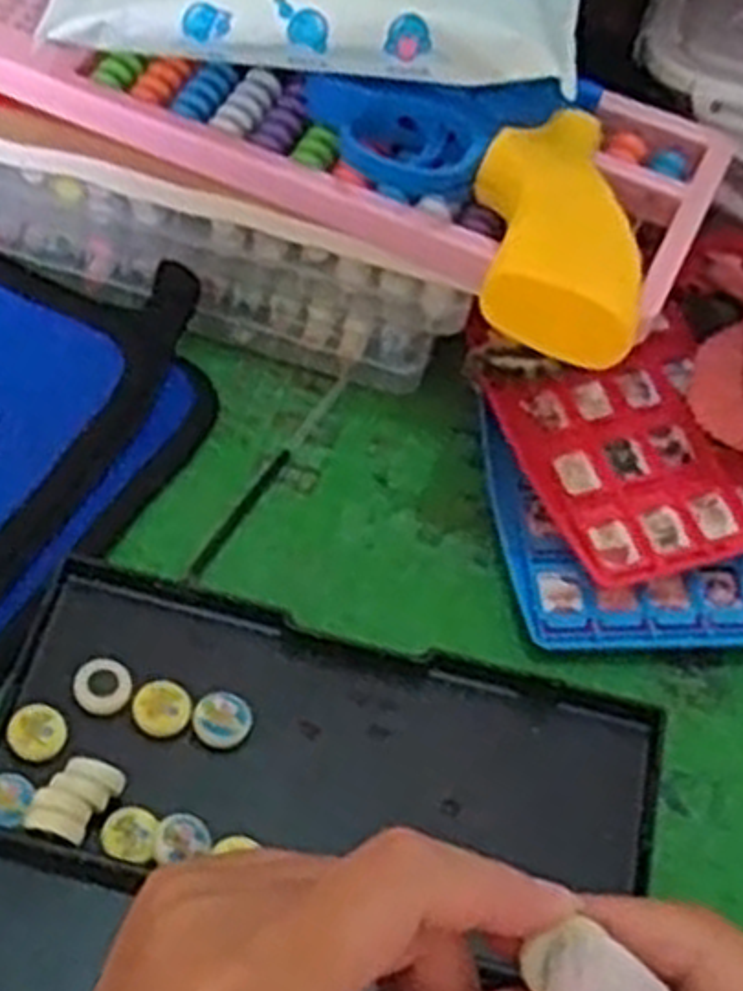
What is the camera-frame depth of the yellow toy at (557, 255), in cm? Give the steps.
Opposite edges: (565, 109), (574, 367)
True span across the line of sight ≈ 7.9 cm
Apparent span = √((574 - 565)² + (367 - 109)²) = 258 px
Focal length ≈ 1330 px
Depth = focal length × true span / apparent span = 1330 × 7.9 / 258 = 40.7 cm
